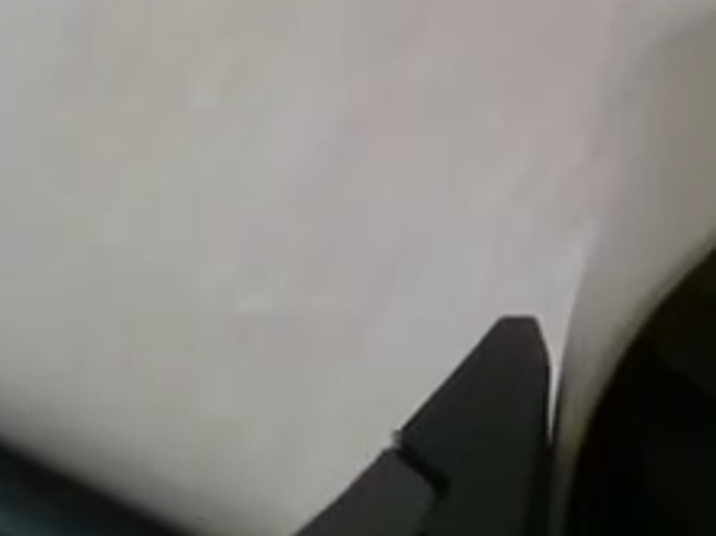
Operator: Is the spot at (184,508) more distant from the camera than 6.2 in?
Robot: yes
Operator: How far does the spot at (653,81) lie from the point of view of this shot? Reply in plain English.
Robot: Along the camera's viewing axis, the spot at (653,81) is 20.5 cm out.
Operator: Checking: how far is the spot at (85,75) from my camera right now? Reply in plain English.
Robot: The estimated depth of the spot at (85,75) from the camera is 24.6 cm.
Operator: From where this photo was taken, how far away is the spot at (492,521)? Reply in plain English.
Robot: From the lens, the spot at (492,521) is about 6.5 cm away.
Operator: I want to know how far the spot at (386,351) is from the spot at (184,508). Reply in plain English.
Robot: The spot at (386,351) and the spot at (184,508) are 7.0 cm apart.
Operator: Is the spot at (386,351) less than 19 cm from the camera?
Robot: no
